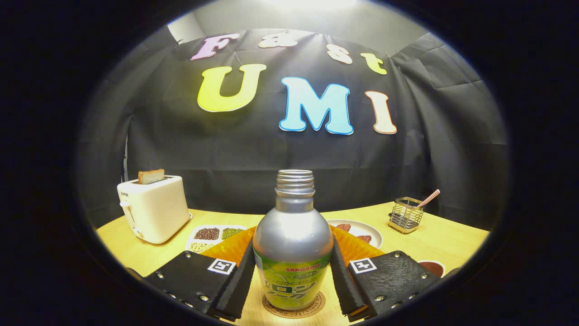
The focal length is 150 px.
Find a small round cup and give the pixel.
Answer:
(433, 266)

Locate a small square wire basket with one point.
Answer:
(405, 215)

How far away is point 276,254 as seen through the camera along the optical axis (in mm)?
85

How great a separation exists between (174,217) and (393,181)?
949mm

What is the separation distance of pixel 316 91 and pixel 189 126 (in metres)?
0.559

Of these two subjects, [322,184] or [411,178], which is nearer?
[322,184]

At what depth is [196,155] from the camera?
0.486m

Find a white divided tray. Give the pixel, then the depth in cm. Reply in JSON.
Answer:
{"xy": [215, 235], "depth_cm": 25.0}

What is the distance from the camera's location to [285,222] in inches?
3.84

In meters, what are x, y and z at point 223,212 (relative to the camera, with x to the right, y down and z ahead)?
(-0.284, 0.199, 0.525)

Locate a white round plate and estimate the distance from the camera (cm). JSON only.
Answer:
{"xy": [368, 233], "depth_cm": 32.7}

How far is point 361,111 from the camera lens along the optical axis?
24.27 inches

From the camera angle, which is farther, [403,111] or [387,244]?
[403,111]

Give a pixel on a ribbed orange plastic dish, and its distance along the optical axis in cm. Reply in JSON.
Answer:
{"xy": [230, 246], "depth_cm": 9.6}

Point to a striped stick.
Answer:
(429, 198)

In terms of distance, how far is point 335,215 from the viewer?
518 millimetres

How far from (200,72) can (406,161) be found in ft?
4.093

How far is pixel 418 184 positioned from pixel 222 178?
107.3 cm

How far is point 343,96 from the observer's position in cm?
58.9

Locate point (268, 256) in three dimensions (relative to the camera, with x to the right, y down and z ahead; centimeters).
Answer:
(-1.8, 7.1, 8.7)

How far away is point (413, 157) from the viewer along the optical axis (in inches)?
27.24

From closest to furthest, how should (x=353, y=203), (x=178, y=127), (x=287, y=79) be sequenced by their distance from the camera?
1. (x=178, y=127)
2. (x=287, y=79)
3. (x=353, y=203)

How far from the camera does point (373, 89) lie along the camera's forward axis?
2.085 ft
